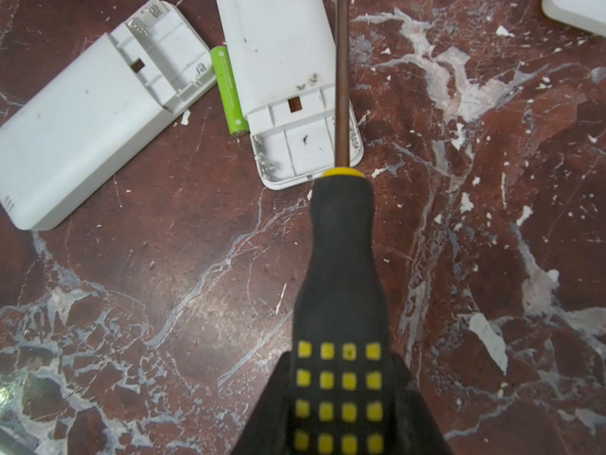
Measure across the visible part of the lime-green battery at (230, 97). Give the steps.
Real size ≈ 4.5 cm
Opposite edges: (216, 47), (240, 134)
Size in pixels = √((240 − 216)² + (134 − 47)²) = 90 px
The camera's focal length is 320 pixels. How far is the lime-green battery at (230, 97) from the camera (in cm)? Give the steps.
Depth = focal length × real size ÷ size in pixels = 320 × 4.5 ÷ 90 = 16.0 cm
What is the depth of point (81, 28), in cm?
18.6
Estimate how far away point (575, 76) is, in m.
0.16
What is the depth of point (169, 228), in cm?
16.9
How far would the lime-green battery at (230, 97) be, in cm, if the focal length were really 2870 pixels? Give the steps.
Depth = focal length × real size ÷ size in pixels = 2870 × 4.5 ÷ 90 = 143.5 cm
